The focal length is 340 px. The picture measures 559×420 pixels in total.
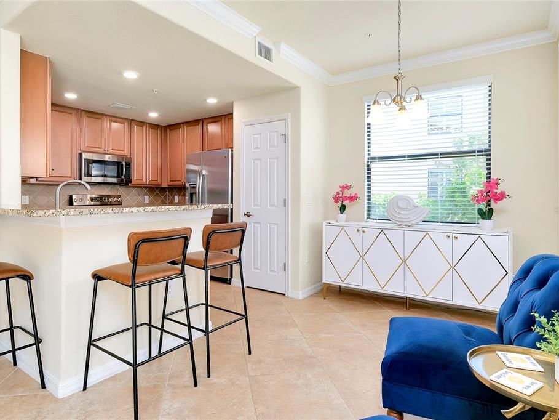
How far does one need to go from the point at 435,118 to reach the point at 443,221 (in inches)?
44.2

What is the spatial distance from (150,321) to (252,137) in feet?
8.73

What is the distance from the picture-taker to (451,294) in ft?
10.7

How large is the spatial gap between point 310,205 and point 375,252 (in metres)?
0.96

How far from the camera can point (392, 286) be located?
3.57m

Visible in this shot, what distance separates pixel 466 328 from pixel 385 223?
2010 millimetres

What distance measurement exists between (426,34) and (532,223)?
2.04m

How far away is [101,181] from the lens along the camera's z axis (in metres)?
4.81

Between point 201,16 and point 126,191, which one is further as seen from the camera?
point 126,191

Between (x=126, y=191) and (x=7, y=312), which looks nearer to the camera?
(x=7, y=312)

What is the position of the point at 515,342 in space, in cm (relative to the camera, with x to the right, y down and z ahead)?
(97, 54, 142)

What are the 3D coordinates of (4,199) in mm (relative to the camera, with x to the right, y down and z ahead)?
(-2013, -79, 2477)

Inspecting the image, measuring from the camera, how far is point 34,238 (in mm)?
2182

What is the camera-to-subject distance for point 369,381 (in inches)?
86.4

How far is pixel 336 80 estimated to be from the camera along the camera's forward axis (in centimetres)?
434

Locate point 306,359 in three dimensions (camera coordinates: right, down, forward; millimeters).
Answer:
(195, 1083, 2476)

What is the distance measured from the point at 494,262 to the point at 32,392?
141 inches

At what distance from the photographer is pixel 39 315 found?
7.05 ft

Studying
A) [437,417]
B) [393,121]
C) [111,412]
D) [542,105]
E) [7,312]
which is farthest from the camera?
[393,121]

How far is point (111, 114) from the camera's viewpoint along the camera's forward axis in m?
4.99

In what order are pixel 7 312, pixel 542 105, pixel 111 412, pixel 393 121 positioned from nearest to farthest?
1. pixel 111 412
2. pixel 7 312
3. pixel 542 105
4. pixel 393 121

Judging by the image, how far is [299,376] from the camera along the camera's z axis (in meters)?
2.25
